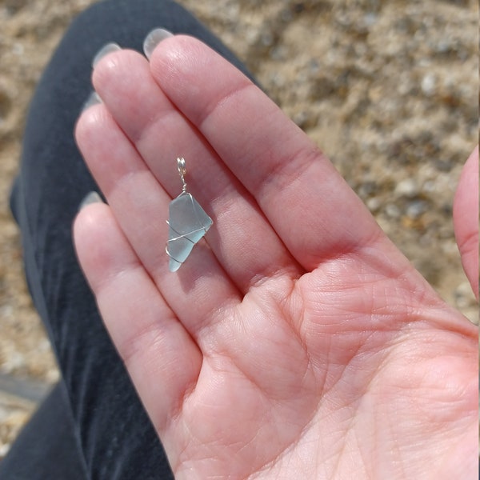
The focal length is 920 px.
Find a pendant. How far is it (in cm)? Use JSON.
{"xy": [184, 224], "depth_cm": 23.0}
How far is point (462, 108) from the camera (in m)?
0.305
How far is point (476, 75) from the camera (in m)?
0.305
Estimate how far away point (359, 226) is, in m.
0.216
